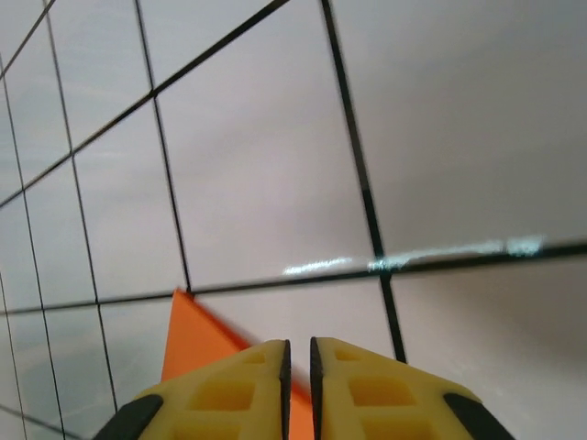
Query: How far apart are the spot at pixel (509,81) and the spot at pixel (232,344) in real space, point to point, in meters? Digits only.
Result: 0.136
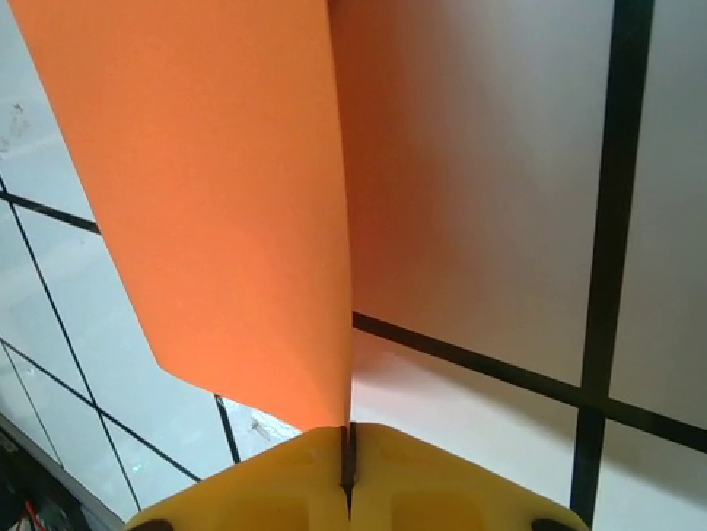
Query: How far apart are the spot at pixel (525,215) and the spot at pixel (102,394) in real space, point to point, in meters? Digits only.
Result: 0.210
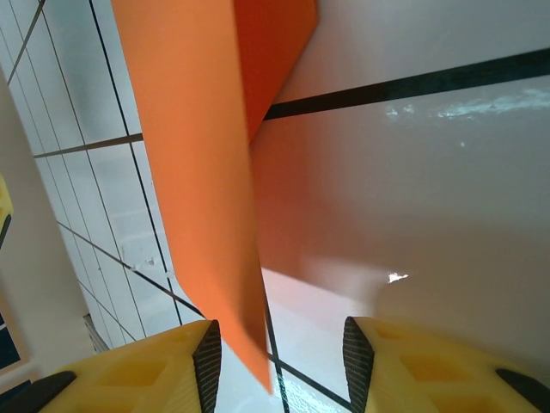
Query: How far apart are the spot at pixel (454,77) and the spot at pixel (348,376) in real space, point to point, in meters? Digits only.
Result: 0.075
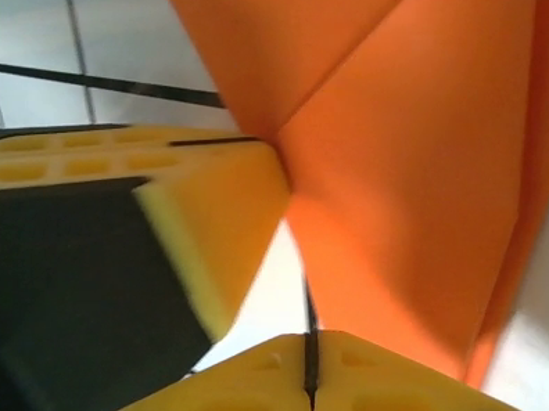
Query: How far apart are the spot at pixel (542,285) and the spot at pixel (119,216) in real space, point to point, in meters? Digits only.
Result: 0.071
